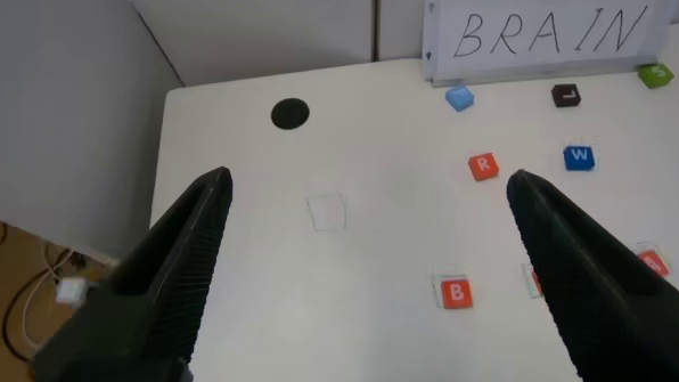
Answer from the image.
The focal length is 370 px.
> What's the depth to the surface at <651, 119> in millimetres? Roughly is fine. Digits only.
512
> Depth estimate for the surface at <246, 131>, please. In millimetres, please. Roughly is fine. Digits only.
549
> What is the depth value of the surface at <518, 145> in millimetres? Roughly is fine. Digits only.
506
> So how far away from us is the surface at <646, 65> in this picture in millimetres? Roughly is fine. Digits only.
537
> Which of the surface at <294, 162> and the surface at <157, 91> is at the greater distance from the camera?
surface at <157, 91>
